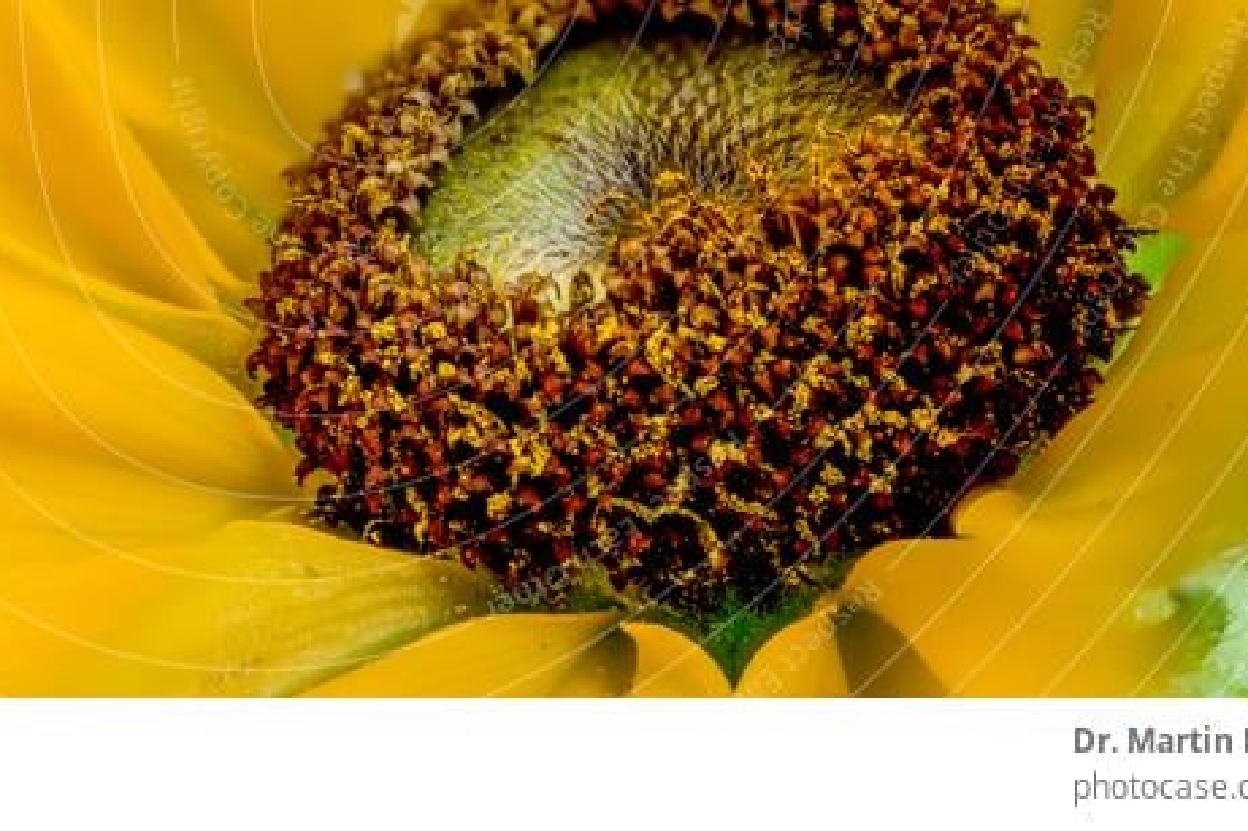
Seen from the camera, the dark brown disc floret lies at a depth of 10 cm.
